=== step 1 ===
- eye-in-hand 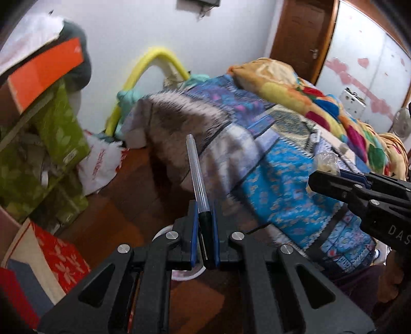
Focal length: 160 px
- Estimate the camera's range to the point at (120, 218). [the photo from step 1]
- I'd say 627 millimeters.
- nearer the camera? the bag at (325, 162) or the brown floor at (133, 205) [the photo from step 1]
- Pretty sure it's the bag.
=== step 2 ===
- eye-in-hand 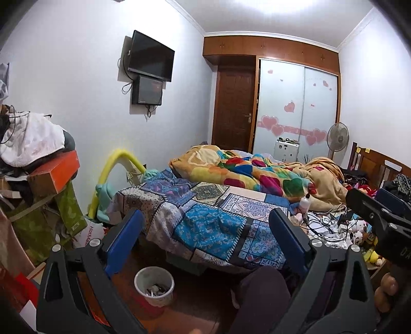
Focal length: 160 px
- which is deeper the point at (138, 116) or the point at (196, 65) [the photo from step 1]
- The point at (196, 65), I'd say.
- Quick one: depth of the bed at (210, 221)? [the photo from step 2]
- The depth is 629 millimeters.
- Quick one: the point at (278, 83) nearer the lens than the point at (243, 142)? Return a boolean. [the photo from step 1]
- False
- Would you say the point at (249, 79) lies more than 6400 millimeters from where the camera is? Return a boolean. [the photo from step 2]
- False
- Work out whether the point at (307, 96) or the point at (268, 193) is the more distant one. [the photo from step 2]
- I think the point at (307, 96).
